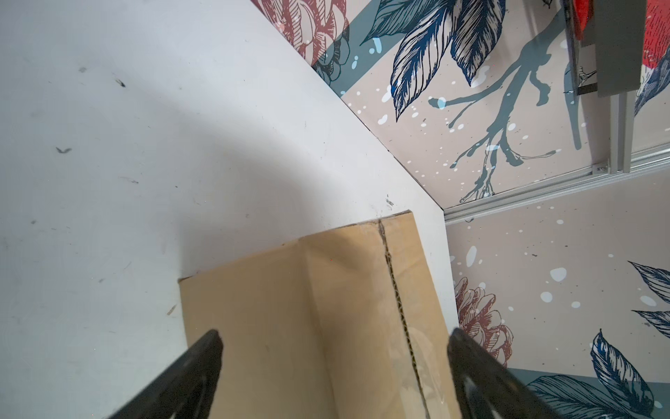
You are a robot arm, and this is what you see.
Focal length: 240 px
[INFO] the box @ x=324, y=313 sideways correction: Left: 3 mm.
